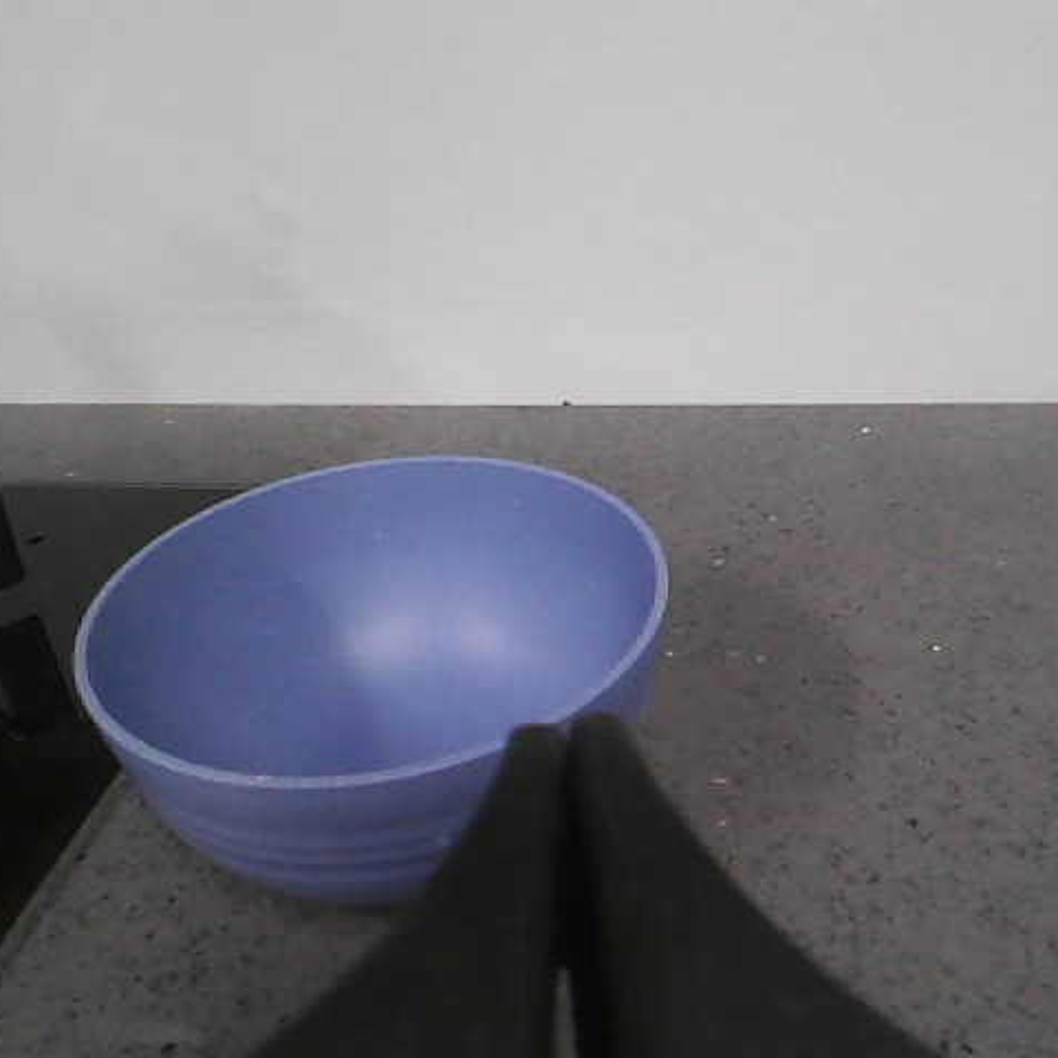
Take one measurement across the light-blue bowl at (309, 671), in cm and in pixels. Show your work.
Real span ≈ 14.7 cm
Edges: (162, 815), (578, 480)
Span in pixels = √((578 − 162)² + (815 − 480)²) = 534 px
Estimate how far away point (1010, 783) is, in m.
0.31
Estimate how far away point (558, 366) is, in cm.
56.4
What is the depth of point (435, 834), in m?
0.23
